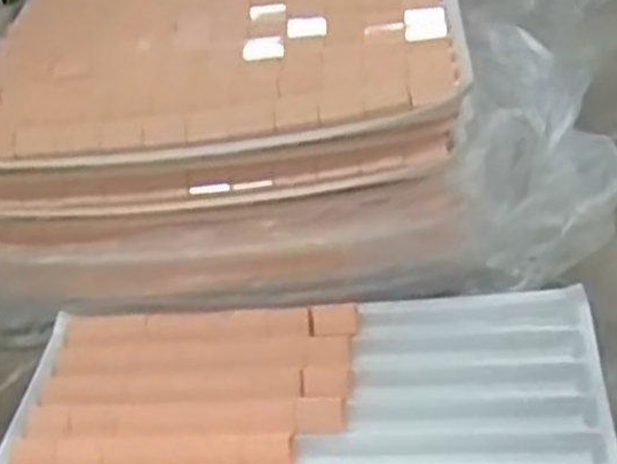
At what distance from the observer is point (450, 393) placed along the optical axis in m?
0.60

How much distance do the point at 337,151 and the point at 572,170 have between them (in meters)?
0.19

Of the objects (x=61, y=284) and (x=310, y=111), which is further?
(x=61, y=284)

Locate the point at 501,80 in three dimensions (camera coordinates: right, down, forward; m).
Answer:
(0.153, -0.119, 0.726)

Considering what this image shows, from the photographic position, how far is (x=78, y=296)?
69.5 centimetres

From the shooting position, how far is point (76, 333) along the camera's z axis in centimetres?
67.1

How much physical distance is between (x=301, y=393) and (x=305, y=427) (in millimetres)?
27

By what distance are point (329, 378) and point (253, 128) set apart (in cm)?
17.2

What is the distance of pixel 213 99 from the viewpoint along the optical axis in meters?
0.63

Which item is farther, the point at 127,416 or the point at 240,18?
the point at 240,18

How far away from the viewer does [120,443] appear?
0.58 meters

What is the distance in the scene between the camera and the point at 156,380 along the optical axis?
0.62m

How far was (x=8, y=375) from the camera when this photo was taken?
69.2 cm

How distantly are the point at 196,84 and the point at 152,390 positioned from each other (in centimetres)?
21.5

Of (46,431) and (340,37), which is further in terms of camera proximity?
(340,37)

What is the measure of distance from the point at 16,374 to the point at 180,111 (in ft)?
0.79

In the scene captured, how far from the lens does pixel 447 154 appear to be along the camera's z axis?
2.033 ft

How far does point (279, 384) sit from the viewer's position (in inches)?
23.64

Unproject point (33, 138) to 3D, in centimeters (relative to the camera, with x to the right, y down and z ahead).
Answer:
(-19.3, -6.6, 64.5)

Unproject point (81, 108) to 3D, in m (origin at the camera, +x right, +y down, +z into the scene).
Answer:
(-0.163, -0.089, 0.660)

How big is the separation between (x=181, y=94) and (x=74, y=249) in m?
0.14
